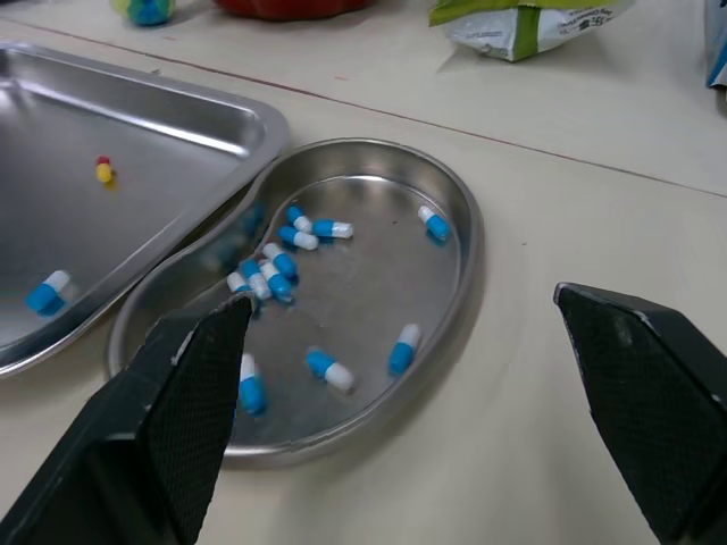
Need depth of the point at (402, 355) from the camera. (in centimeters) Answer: 16.6 centimeters.
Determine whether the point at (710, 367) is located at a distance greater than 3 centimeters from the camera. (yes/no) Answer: Yes.
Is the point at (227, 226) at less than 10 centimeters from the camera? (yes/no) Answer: No.
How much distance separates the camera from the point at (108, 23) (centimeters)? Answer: 43.2 centimeters.
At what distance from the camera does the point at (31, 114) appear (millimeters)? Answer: 314 millimeters.
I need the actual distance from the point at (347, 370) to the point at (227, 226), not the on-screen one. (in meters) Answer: 0.086 meters.
